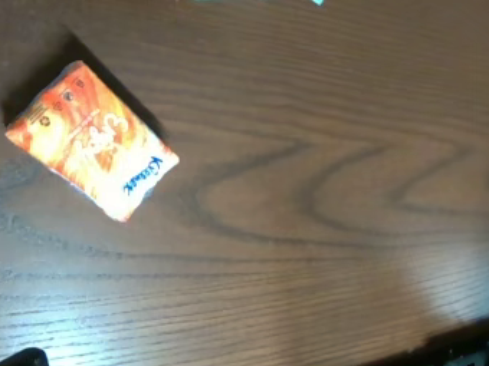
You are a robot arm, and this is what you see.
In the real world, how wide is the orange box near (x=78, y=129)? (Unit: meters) 0.048 meters.
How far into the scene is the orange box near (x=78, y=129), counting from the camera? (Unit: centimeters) 23.3 centimeters.
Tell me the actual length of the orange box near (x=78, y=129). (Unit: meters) 0.073 meters.
